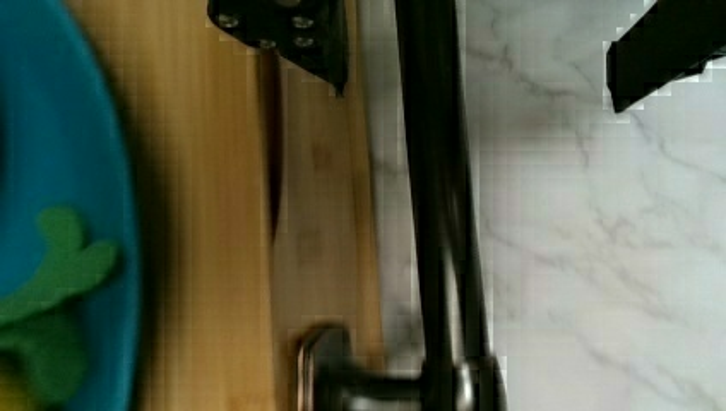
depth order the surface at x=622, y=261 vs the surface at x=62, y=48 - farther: The surface at x=622, y=261
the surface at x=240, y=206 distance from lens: 0.152 m
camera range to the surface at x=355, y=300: 0.237 m
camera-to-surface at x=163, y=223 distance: 0.157 m
